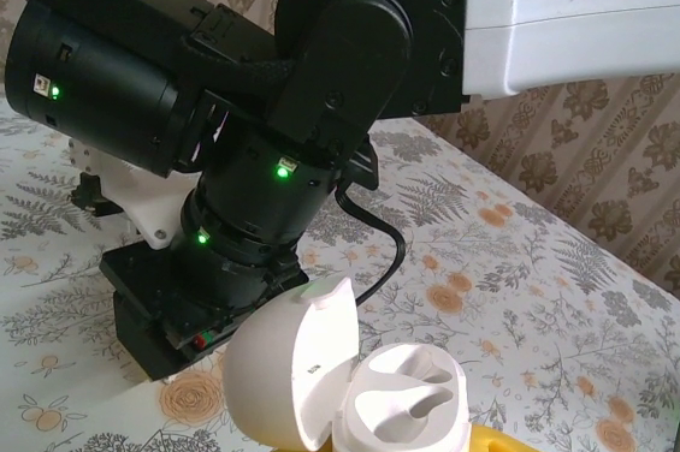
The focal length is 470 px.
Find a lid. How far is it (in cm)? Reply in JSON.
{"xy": [293, 355], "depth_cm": 6.2}
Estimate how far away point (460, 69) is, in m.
0.170
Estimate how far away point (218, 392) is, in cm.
31.8
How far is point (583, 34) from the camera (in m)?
0.172
